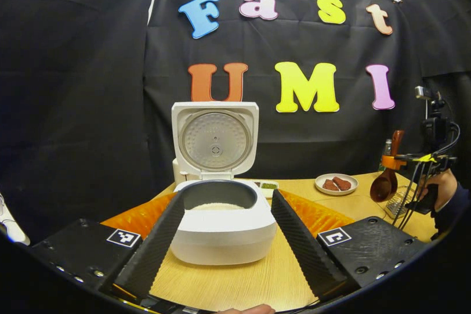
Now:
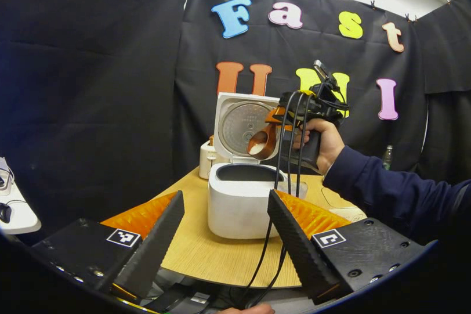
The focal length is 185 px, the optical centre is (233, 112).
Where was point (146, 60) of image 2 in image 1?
[112, 72]
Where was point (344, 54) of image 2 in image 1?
[327, 42]
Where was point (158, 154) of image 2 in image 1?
[138, 168]
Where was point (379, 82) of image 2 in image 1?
[369, 69]
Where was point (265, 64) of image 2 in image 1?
[240, 62]
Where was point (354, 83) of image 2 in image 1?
[341, 73]
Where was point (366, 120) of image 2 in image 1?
[359, 112]
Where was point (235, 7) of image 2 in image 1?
[203, 5]
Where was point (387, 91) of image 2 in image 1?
[379, 78]
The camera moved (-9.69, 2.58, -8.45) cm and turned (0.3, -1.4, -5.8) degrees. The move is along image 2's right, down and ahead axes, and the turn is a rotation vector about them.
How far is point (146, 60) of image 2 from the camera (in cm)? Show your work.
In image 1: (112, 72)
Lens distortion: too large to triangulate
Depth by eye ≈ 82.8 cm
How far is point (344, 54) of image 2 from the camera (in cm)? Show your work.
In image 1: (327, 42)
Lens distortion: too large to triangulate
Depth by eye ≈ 93.9 cm
